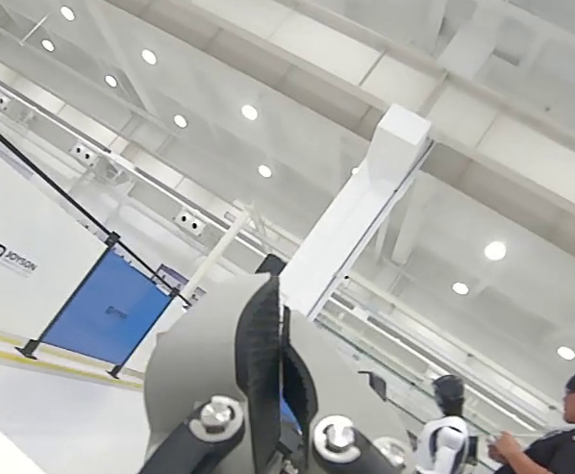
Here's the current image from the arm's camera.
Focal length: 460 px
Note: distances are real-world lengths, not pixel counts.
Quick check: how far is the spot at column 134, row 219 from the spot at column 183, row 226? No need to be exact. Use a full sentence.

The distance of the spot at column 134, row 219 from the spot at column 183, row 226 is about 0.7 meters.

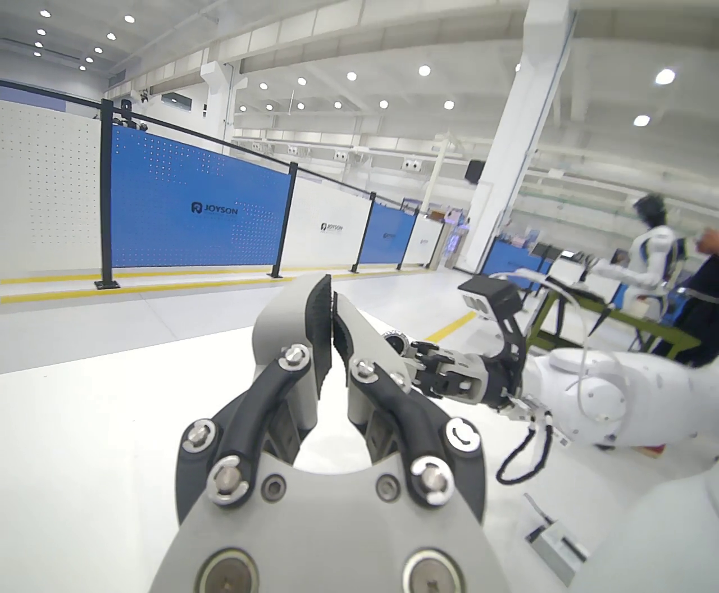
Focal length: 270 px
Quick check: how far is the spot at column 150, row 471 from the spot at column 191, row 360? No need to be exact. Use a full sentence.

The distance of the spot at column 150, row 471 from the spot at column 191, row 360 is about 0.2 meters.

